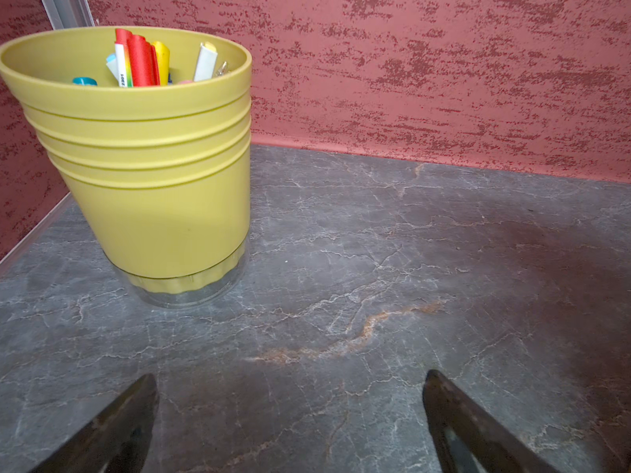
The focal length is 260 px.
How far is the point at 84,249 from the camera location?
0.225m

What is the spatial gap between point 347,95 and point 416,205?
0.181m

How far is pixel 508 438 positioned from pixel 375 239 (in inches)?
9.14

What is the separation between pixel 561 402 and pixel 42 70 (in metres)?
0.383

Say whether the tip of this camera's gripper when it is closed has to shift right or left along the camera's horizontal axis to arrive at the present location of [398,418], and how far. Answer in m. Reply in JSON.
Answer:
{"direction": "right", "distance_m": 0.063}

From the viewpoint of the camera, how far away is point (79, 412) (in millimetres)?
148

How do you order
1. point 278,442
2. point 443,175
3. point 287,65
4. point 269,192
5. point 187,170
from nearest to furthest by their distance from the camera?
point 187,170 → point 278,442 → point 269,192 → point 287,65 → point 443,175

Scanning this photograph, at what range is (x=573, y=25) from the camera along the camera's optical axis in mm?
354

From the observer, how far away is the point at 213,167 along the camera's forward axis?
137 millimetres

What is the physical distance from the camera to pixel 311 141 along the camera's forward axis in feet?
1.431

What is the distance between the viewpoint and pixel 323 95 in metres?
0.394

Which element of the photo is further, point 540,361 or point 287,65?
point 287,65

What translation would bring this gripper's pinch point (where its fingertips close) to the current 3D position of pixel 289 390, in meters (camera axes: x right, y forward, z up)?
(-0.008, 0.086, -0.047)

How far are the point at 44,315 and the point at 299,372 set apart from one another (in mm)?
194

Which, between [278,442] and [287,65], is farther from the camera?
[287,65]

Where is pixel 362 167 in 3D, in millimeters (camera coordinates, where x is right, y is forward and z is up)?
(67, 399, 95)

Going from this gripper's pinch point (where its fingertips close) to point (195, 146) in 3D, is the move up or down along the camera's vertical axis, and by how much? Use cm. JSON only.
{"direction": "up", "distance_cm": 9.1}

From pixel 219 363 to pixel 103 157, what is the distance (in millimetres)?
140

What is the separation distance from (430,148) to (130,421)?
1.607 feet

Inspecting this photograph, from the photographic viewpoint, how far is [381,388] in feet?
0.629

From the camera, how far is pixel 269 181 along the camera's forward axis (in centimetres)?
34.0

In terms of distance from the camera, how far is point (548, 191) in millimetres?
425

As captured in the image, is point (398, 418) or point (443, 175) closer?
point (398, 418)

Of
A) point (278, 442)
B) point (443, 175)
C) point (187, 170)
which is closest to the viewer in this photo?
point (187, 170)

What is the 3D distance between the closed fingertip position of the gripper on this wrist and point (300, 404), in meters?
0.097

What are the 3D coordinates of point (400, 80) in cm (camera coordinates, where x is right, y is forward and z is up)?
(11.6, 38.5, 20.5)

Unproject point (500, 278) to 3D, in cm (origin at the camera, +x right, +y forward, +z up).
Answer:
(18.2, 28.5, -3.9)
